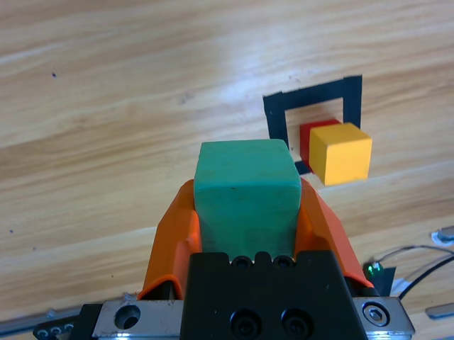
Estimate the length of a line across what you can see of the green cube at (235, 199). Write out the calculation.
Actual size: about 4.1 cm
Edges: (194, 201), (301, 197)
Size in the image = sqrt((301 - 194)^2 + (201 - 197)^2) = 107 px
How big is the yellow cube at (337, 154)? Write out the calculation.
Actual size: about 5.4 cm
Edges: (309, 154), (371, 154)
Size in the image = 371 - 309 = 62 px
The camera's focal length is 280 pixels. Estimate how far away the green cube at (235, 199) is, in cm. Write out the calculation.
Depth = focal length * actual size / size in the image = 280 * 4.1 / 107 = 10.7 cm
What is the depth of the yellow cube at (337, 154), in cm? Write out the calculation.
Depth = focal length * actual size / size in the image = 280 * 5.4 / 62 = 24.4 cm
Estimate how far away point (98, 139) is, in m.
0.290
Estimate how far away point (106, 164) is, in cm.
30.4
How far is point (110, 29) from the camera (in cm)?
24.3
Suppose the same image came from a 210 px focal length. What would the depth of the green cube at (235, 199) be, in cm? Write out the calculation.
Depth = focal length * actual size / size in the image = 210 * 4.1 / 107 = 8.0 cm
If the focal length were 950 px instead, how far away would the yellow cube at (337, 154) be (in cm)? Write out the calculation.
Depth = focal length * actual size / size in the image = 950 * 5.4 / 62 = 82.7 cm
